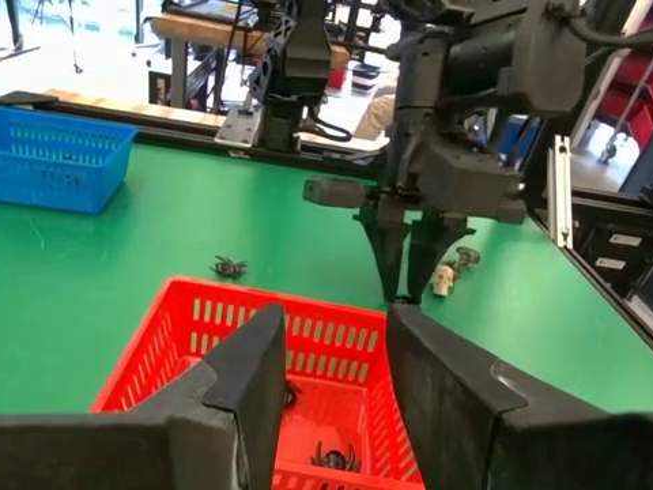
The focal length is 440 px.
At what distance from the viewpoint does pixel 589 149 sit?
12.758ft

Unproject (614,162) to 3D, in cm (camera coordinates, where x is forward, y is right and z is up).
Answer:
(373.0, 233.1, 66.9)

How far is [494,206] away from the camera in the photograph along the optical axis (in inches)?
11.90

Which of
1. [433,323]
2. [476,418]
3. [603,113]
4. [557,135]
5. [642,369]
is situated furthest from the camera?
[603,113]

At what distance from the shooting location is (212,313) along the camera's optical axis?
0.273 metres

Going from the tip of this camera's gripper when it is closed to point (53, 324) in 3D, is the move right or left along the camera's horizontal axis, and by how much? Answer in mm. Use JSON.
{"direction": "left", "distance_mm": 187}

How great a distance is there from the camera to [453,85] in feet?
1.032

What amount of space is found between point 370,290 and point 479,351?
32.2 centimetres

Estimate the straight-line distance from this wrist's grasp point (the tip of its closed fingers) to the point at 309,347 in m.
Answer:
0.180

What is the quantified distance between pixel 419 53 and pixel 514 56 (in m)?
0.075

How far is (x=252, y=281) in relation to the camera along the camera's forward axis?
0.374m

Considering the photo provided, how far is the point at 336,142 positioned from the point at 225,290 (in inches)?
17.52

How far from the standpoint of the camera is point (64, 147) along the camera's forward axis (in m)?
0.456

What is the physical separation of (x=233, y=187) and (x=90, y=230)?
18.1 centimetres

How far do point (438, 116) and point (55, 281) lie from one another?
1.023ft

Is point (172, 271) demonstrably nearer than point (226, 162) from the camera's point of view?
Yes

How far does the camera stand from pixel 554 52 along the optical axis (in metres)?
0.259

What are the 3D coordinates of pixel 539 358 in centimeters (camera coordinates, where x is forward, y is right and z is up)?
(36.8, 17.2, -9.2)

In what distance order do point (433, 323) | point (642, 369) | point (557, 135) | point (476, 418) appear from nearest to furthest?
point (476, 418) → point (433, 323) → point (642, 369) → point (557, 135)

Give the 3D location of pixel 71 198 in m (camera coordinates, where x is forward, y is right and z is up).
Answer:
(0.391, -0.237, 0.044)

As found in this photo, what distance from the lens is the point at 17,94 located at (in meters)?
0.577

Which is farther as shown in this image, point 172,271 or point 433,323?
point 172,271

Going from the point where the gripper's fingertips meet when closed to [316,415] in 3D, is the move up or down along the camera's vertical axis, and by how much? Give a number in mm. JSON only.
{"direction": "down", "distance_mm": 83}

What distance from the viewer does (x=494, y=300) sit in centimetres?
43.2

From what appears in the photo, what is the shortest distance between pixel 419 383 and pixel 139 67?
389.5 cm

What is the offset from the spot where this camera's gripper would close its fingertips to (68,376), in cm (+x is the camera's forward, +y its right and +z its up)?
(14.2, -15.7, -5.9)
